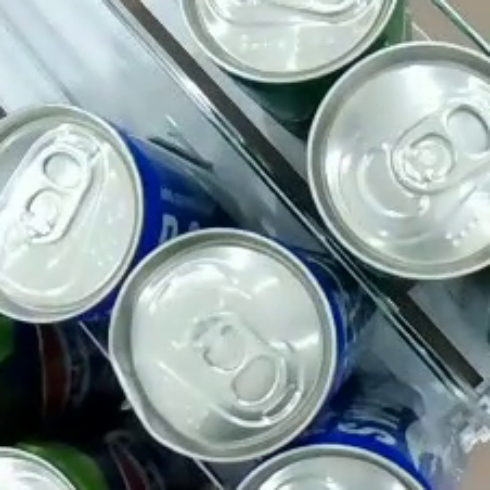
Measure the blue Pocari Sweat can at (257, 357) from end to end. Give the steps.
Actual span ≈ 5.3 cm
Endpoints: (116, 304), (337, 387)
Span in pixels = sqrt((337 - 116)^2 + (387 - 304)^2) = 236 px
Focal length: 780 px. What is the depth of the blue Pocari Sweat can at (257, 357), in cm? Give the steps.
Distance from the camera = focal length * actual span / span in pixels = 780 * 5.3 / 236 = 17.5 cm
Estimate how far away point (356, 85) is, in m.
0.165
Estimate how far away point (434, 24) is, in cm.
30.4
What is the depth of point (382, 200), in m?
0.165
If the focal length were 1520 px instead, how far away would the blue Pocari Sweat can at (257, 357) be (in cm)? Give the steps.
Distance from the camera = focal length * actual span / span in pixels = 1520 * 5.3 / 236 = 34.1 cm
